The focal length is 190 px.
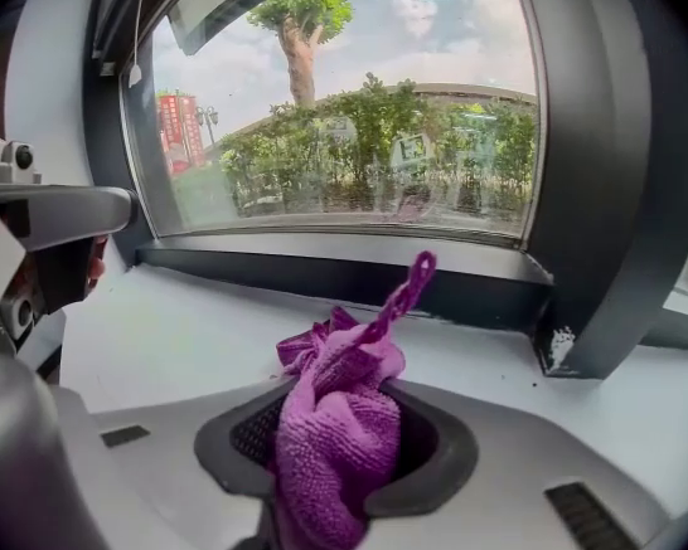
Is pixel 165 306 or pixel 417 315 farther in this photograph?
pixel 165 306

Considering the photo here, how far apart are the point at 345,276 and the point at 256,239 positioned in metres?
0.147

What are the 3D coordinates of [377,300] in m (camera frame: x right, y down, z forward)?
(0.030, 0.023, 0.169)

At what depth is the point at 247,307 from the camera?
205mm

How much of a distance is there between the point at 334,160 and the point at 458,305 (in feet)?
0.666

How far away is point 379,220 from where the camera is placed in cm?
22.4

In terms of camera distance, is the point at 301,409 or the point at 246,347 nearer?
the point at 301,409

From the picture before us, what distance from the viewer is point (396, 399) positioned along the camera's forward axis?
7.2cm

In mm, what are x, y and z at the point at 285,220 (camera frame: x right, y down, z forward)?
(-88, -82, 274)

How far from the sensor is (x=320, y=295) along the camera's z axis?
19.3cm

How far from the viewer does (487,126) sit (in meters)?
0.131

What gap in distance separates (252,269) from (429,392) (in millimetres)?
213

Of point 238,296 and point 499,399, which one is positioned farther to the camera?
point 238,296

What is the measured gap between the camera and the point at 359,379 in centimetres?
8.1

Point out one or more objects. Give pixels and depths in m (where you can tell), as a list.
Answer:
- rail [353, 273]: 0.164 m
- dark upright post [605, 204]
- cloth [329, 438]

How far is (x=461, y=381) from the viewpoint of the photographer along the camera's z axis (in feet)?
0.356

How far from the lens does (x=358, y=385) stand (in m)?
0.081

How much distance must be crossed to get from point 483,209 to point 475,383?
16.9 centimetres
